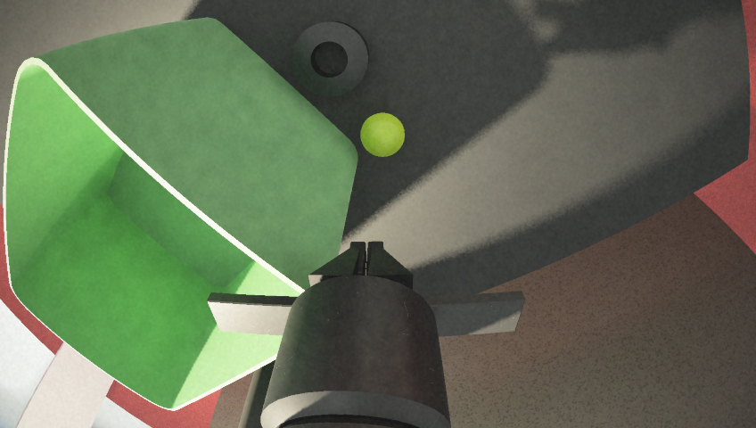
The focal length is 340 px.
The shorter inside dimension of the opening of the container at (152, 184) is 21.8cm.
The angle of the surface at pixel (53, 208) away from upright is 0°.
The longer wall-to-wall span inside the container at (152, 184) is 29.4cm.
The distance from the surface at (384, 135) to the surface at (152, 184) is 29.4cm.
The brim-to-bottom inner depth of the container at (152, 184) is 19.7cm.
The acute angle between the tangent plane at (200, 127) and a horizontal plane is 90°.
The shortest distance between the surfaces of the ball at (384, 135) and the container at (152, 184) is 1.4cm.
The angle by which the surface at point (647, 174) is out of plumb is 90°.
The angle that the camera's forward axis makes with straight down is 33°.
